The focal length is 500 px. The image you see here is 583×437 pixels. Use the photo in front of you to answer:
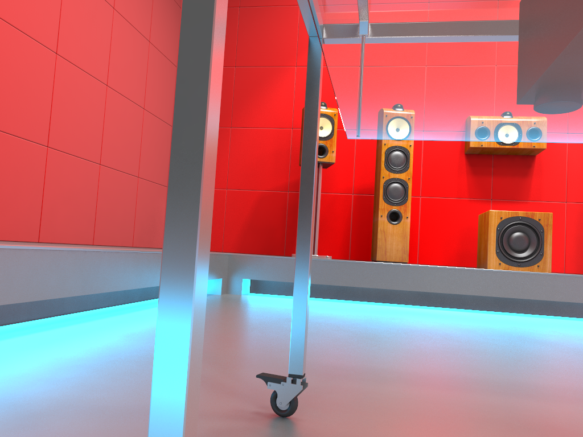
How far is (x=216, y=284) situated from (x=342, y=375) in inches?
77.2

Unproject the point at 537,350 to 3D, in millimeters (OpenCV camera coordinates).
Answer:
(829, 444, 1700)

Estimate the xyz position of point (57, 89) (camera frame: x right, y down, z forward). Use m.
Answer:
(-1.25, -0.69, 2.69)

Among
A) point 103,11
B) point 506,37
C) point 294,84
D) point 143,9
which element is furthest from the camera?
point 294,84

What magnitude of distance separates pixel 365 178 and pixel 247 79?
125cm

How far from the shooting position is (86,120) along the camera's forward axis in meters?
2.96

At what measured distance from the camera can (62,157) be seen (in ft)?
9.04

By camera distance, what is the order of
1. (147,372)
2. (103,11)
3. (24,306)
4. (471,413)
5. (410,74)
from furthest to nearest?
(103,11)
(24,306)
(147,372)
(471,413)
(410,74)

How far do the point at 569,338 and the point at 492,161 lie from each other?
1902 millimetres

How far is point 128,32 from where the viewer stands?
3.39m

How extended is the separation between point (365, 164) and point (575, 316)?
172 centimetres

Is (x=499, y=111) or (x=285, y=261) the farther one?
(x=285, y=261)

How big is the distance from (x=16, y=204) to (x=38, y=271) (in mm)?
1209

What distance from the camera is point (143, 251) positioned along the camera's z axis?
2015mm

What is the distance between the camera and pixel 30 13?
246 centimetres

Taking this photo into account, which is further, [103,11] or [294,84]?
[294,84]

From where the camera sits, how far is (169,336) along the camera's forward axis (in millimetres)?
327

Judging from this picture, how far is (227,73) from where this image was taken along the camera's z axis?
4087 millimetres

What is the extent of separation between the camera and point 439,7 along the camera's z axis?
1.31 feet

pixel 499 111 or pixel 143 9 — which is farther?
pixel 143 9

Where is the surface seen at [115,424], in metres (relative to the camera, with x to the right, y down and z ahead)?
(-0.27, 0.31, 0.76)

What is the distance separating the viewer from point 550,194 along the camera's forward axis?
11.8 feet

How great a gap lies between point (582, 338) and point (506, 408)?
52.4 inches
